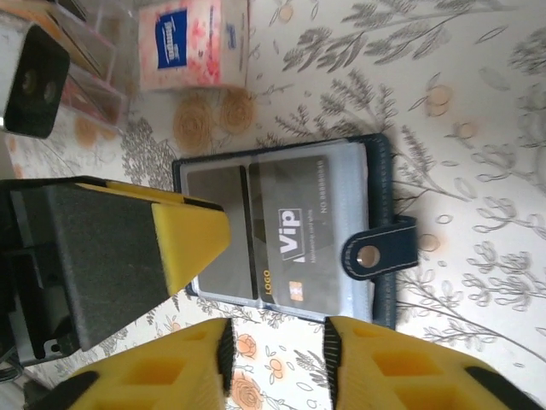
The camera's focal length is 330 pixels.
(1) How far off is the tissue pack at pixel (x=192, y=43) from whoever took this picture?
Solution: It's about 19.4 centimetres away.
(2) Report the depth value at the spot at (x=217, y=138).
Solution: Maybe 22.9 centimetres.
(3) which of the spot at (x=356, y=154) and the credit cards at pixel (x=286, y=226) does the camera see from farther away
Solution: I think the credit cards at pixel (x=286, y=226).
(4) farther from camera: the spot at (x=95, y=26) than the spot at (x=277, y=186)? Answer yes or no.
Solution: yes
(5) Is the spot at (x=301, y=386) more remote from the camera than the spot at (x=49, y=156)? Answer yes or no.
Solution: no
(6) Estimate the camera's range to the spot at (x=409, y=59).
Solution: Looks like 15.8 centimetres.
